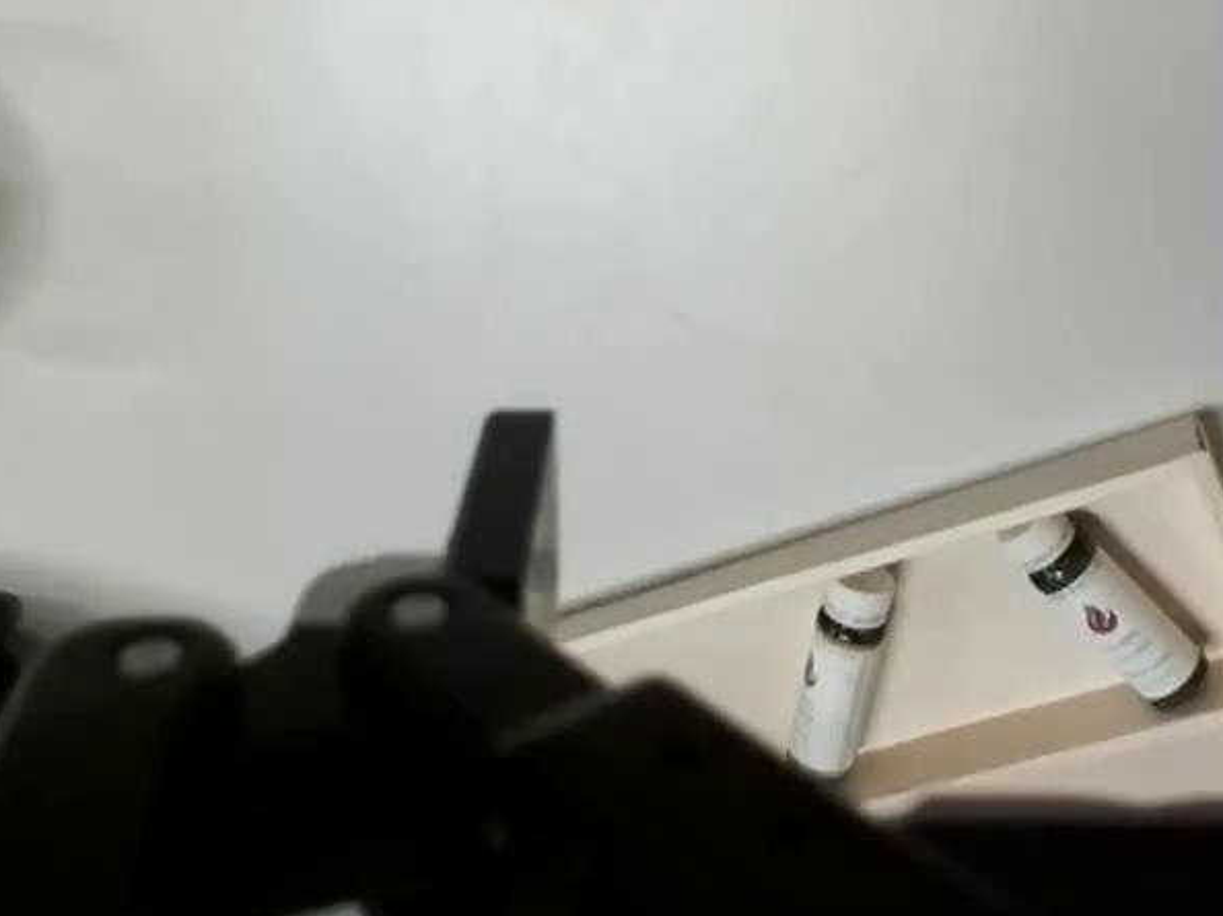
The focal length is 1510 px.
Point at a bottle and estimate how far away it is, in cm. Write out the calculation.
Pixel: (1077, 577)
Opposite edges: (1024, 525), (1191, 692)
Span in pixels = sqrt((1191 - 1024)**2 + (692 - 525)**2) = 236 px
True span ~ 7.7 cm
Depth = focal length * true span / span in pixels = 1510 * 7.7 / 236 = 49.3 cm
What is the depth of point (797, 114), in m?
0.461
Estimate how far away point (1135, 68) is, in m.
0.439
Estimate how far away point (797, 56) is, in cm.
45.5
